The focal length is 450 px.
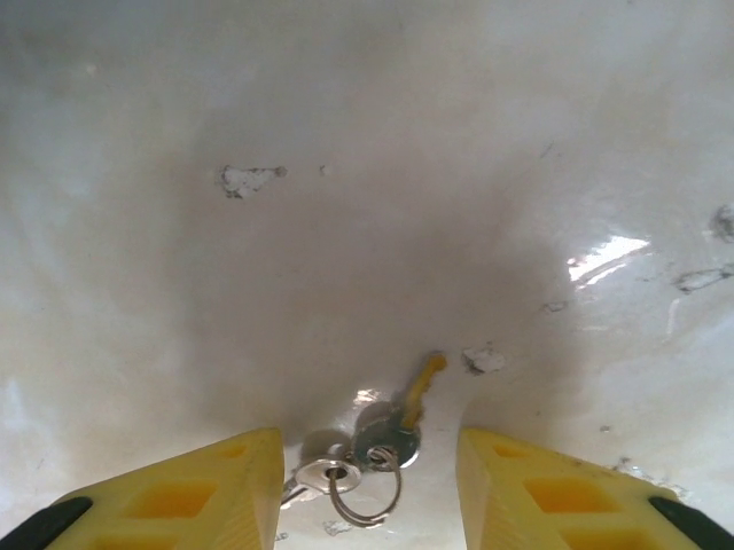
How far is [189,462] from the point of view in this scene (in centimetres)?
7.6

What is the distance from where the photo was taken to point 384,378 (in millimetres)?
89

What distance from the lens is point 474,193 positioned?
0.074 metres

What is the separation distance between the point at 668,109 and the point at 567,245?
0.96 inches

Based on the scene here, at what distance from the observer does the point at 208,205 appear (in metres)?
0.081

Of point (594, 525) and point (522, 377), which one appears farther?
point (522, 377)

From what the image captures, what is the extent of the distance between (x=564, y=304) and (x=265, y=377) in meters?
0.059

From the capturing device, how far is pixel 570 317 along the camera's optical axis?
0.080 metres

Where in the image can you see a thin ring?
(365, 490)

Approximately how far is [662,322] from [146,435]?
10.8 centimetres

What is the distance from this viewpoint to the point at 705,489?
0.089 m

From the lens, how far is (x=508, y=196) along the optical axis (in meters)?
0.074

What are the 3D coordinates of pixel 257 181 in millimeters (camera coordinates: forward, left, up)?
(78, 19, 17)

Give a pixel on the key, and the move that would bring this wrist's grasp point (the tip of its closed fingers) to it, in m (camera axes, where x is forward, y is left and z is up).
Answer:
(396, 430), offset (-0.001, -0.005, 0.005)

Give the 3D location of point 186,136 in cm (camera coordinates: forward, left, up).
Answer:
(7.7, 3.1, 2.4)

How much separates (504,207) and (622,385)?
0.041m

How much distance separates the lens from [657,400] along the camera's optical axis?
8.3 cm
